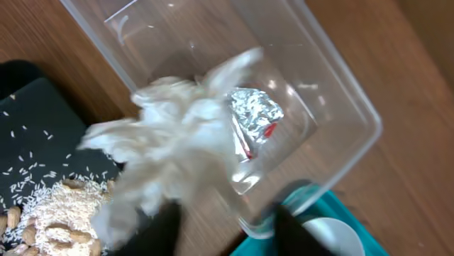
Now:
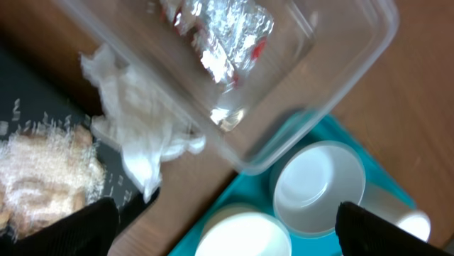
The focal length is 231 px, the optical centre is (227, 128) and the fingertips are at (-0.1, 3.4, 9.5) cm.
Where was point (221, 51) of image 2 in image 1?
[240, 129]
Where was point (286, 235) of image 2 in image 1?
out of view
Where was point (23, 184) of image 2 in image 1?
[53, 230]
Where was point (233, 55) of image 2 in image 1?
[249, 133]
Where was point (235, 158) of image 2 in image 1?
[245, 219]
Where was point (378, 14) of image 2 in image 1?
[368, 115]
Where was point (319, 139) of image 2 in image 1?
[323, 213]
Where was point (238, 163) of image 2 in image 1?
[247, 225]
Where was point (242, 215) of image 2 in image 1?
out of view
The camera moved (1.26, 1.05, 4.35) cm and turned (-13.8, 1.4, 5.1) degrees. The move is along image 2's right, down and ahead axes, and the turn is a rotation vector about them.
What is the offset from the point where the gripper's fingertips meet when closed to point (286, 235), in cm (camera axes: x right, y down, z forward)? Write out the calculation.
Same point in image 1: out of view, so can't triangulate
Estimated depth ≈ 27.5 cm
Right of the camera = (x - centre x) * depth / focal length = (286 - 227) * 27.5 / 231 = 7.0 cm
Down from the camera = (y - centre y) * depth / focal length = (235 - 128) * 27.5 / 231 = 12.7 cm
Offset = (right, down, depth) - fingertips = (7.0, 12.7, 27.5) - (-0.1, 3.4, 9.5) = (7.1, 9.3, 18.0) cm
Would closing now pinch that exact spot? no
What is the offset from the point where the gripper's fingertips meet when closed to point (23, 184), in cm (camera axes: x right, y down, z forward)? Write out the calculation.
Same point in image 1: (53, 230)
Lens distortion: small
With the camera's turn undone = (53, 230) rotated by (13.8, -1.4, -5.1) degrees = (65, 184)
Parallax in x = 65 - 23 = 42 px
Pixels from centre = 65 - 227 = -162 px
Depth = (focal length * move right - pixels from centre * move ahead) / parallax = (231 * 1.26 - (-162) * 4.35) / 42 = (291.06 - (-704.7)) / 42 = 995.76 / 42 = 23.7 cm
Right of the camera ≈ -21.2 cm
Down from the camera ≈ 5.8 cm
Offset = (right, down, depth) - fingertips = (-21.2, 5.8, 23.7) - (-0.1, 3.4, 9.5) = (-21.1, 2.4, 14.2) cm
Would closing now pinch that exact spot? no
